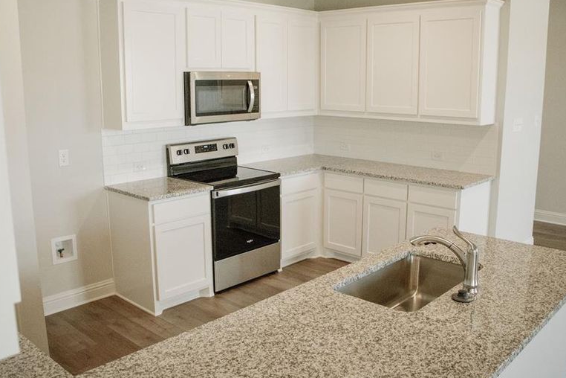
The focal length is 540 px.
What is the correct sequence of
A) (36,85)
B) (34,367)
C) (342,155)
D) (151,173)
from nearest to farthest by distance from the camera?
1. (34,367)
2. (36,85)
3. (151,173)
4. (342,155)

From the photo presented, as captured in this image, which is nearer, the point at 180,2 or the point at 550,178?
the point at 180,2

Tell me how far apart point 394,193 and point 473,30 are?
1.42m

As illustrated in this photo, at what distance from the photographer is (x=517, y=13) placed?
4328 mm

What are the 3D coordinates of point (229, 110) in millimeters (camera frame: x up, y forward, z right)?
(632, 4336, -434)

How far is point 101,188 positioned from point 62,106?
2.14 ft

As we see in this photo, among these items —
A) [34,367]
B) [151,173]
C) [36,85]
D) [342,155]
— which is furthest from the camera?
[342,155]

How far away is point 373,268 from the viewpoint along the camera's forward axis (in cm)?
228

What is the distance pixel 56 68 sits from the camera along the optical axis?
12.1 feet

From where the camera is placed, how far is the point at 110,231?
412cm

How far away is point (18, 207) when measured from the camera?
279 cm

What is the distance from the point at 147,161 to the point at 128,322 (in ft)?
4.04

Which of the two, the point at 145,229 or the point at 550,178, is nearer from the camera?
the point at 145,229

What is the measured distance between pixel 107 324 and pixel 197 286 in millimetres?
674

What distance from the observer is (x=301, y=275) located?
4651mm

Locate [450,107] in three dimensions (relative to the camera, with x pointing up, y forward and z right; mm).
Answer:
(661, 4355, 1361)

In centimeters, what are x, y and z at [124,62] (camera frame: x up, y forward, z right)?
(87, 369, -109)

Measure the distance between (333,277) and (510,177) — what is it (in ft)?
10.1

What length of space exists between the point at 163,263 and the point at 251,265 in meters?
0.85

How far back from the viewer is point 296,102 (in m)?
5.00

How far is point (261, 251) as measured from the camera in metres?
4.45

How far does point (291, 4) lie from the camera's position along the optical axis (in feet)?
17.1
